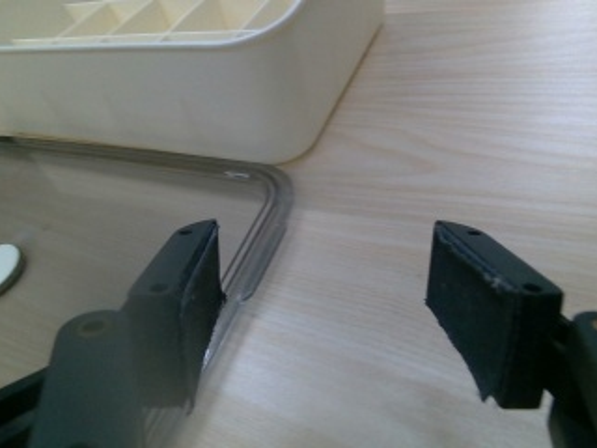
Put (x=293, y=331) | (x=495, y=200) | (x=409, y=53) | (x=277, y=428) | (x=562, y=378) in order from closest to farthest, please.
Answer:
(x=562, y=378)
(x=277, y=428)
(x=293, y=331)
(x=495, y=200)
(x=409, y=53)

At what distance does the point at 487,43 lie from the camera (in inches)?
10.37

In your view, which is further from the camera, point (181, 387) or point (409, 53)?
point (409, 53)

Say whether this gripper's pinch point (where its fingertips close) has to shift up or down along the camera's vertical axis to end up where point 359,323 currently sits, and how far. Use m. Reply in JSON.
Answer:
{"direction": "down", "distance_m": 0.032}

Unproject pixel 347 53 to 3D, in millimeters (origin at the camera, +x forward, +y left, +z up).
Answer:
(247, -30, 104)

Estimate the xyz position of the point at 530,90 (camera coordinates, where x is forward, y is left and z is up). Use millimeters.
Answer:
(226, -128, 74)

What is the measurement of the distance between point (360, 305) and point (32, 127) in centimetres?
27.5

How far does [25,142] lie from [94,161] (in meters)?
0.084

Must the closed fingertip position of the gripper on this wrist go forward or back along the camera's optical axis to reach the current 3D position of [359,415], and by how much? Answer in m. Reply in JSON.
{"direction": "forward", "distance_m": 0.024}

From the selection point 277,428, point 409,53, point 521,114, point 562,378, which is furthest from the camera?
point 409,53

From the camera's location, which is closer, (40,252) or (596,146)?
(596,146)

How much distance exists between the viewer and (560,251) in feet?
0.527

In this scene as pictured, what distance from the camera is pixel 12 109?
0.914 ft

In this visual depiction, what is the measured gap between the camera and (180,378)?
7.4 centimetres

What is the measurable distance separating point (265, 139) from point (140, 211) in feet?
0.269

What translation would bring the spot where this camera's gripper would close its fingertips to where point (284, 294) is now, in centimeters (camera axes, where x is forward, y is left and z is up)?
(6.0, 1.2, -2.3)

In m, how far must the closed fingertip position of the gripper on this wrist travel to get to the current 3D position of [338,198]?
0.093

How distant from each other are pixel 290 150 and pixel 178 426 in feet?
0.459

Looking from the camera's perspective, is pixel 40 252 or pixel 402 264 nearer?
pixel 402 264

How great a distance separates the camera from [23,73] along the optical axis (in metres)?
0.237

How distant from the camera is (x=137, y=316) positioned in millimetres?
69

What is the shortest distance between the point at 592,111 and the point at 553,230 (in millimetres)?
83

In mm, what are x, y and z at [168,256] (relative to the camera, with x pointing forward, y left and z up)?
(82, 26, -7)

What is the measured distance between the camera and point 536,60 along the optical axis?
0.241 m

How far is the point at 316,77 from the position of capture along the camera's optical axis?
8.25 inches

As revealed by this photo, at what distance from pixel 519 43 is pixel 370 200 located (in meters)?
0.156

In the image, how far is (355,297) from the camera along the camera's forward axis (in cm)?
16.5
